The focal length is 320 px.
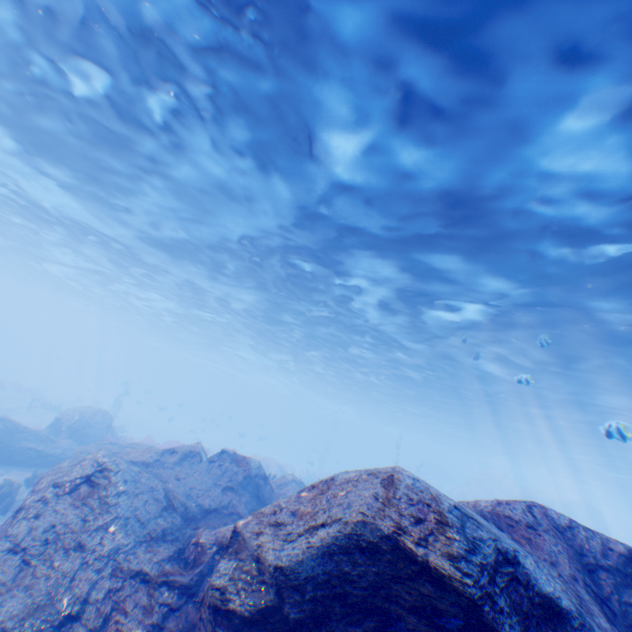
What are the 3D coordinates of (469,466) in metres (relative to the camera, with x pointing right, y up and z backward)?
(36.79, -36.07, -76.64)

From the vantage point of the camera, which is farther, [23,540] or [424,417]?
[424,417]

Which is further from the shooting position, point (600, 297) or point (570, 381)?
point (570, 381)

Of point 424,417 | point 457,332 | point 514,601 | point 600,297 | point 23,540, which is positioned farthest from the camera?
point 424,417

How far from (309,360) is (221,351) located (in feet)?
65.2

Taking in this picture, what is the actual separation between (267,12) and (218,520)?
11.6 meters

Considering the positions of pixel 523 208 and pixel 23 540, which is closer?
pixel 23 540

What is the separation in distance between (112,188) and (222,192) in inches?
261

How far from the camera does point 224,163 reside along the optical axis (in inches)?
432

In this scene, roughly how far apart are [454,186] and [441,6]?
3.99 m

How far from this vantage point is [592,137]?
6.59 metres

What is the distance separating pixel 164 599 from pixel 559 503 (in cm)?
4695

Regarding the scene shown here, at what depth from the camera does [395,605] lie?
3347 mm

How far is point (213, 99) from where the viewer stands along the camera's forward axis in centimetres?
883

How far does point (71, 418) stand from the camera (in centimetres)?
1863

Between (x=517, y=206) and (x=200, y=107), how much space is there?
30.6 ft

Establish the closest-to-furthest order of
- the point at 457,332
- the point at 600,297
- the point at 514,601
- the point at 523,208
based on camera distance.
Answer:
the point at 514,601 → the point at 523,208 → the point at 600,297 → the point at 457,332

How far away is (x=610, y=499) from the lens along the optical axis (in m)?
48.8

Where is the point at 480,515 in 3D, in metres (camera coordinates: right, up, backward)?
(2.30, -2.78, -4.47)

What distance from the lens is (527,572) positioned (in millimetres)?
3092

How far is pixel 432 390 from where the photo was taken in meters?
27.9

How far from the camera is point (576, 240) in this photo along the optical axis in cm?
896

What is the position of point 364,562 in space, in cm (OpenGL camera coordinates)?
(54, -271, -352)
